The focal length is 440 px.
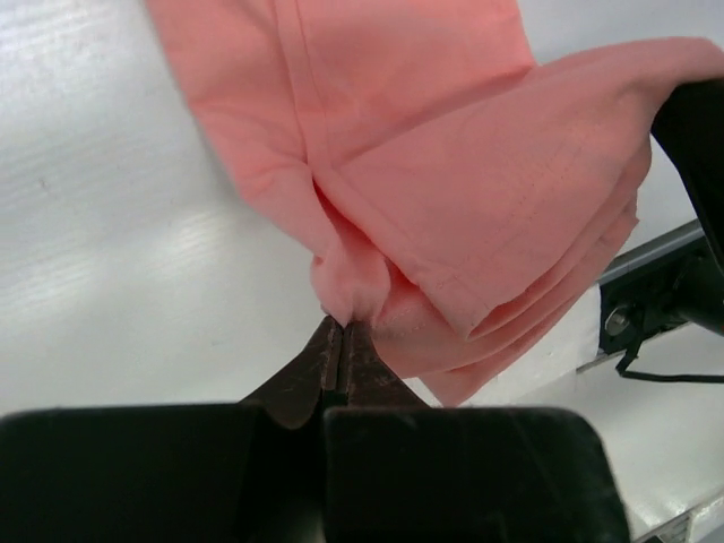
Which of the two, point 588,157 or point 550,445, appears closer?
point 550,445

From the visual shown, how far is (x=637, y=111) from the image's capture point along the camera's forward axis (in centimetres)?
15.5

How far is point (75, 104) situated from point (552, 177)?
19.9 centimetres

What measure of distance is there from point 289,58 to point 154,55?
5.8 centimetres

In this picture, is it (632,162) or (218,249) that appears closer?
(632,162)

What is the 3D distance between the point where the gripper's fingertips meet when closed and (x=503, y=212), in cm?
7.4

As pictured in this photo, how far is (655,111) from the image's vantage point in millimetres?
158

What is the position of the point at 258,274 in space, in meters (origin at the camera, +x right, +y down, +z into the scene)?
(-0.059, -0.001, 0.252)

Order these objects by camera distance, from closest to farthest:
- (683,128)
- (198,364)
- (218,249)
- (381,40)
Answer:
(683,128) → (381,40) → (218,249) → (198,364)

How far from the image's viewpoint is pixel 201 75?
19.6cm

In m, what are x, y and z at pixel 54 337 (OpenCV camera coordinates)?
(-0.157, 0.032, 0.226)

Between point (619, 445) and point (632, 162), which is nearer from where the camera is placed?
point (632, 162)

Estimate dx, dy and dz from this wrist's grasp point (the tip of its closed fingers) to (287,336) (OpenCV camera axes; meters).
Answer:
(-0.041, 0.021, 0.126)

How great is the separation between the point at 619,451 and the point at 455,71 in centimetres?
47.5

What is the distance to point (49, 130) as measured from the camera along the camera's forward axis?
0.190m

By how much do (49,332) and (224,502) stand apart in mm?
241

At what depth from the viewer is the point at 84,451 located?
0.108 ft

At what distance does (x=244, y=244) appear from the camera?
9.55 inches

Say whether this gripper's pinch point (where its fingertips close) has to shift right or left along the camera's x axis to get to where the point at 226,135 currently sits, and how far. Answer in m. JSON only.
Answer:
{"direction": "left", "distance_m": 0.057}

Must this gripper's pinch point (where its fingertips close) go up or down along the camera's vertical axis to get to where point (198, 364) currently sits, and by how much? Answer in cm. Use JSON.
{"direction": "down", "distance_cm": 3.6}

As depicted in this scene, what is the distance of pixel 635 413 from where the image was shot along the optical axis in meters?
0.481

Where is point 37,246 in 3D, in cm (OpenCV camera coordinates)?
(-15.2, -1.4, 20.6)

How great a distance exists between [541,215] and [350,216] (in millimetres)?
80

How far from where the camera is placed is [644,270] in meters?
0.376

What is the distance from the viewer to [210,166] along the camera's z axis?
22.0cm

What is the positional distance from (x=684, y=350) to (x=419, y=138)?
435 mm

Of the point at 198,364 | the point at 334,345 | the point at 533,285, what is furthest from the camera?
the point at 198,364
